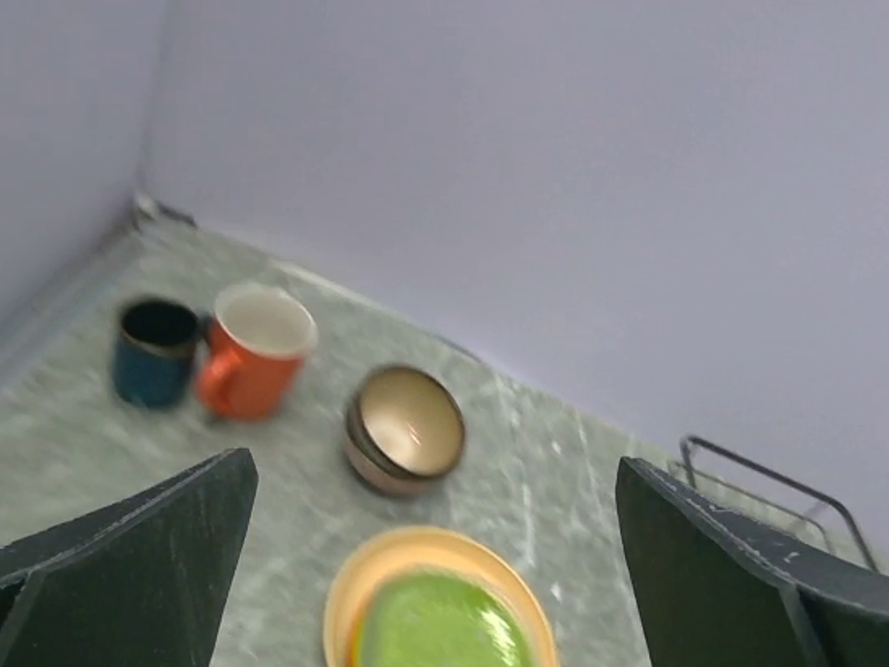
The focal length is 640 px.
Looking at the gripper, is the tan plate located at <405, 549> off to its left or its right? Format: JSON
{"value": "left"}

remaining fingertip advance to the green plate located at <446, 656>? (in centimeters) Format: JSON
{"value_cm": 6.9}

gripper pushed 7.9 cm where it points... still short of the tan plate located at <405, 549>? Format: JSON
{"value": true}

